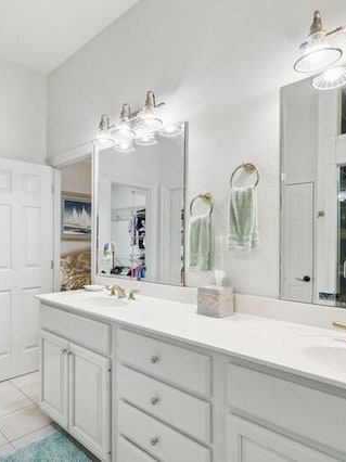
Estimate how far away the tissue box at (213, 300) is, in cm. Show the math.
Edge pixels: (196, 301), (235, 301)
Actual span: about 20.8 cm
Apparent span = 235 - 196 = 39 px
Focal length: about 320 px
Depth = focal length * actual span / apparent span = 320 * 20.8 / 39 = 170.7 cm
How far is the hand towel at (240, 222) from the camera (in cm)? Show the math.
Edge pixels: (242, 186), (242, 251)
Actual span: about 35.4 cm
Apparent span = 251 - 186 = 65 px
Depth = focal length * actual span / apparent span = 320 * 35.4 / 65 = 174.3 cm
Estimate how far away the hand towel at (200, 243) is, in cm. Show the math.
Edge pixels: (200, 215), (200, 271)
Actual span: about 34.4 cm
Apparent span = 271 - 215 = 56 px
Depth = focal length * actual span / apparent span = 320 * 34.4 / 56 = 196.6 cm
